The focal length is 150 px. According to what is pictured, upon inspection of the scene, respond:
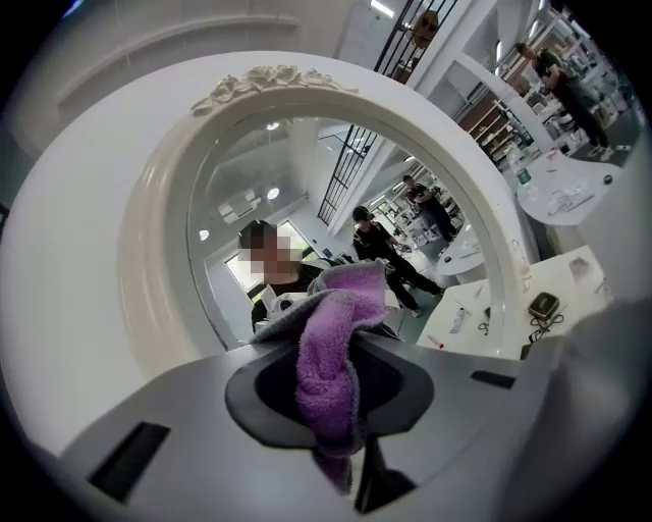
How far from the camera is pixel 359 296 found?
0.107m

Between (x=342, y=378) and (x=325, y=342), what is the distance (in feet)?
0.079

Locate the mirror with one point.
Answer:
(305, 214)

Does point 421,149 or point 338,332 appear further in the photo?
point 421,149

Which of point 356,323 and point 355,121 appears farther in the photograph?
point 355,121

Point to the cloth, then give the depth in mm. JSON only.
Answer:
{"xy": [331, 347], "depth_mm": 75}

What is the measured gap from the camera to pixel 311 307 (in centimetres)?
9.6

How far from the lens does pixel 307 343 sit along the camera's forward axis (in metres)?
0.077

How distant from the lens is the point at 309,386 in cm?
6.8

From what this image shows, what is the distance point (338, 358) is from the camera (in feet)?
0.246

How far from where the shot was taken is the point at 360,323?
9.4 centimetres

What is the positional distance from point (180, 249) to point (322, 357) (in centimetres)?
12.9

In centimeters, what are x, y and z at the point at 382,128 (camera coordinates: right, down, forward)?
(12.0, -26.9, 25.5)

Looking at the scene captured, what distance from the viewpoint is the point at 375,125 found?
254mm

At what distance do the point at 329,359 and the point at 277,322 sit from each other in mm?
40

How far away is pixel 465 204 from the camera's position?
26.0cm

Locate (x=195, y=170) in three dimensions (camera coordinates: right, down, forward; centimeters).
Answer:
(-13.0, -8.7, 11.5)

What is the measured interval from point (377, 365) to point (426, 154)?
1.264 feet

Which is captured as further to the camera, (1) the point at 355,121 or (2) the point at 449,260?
(2) the point at 449,260
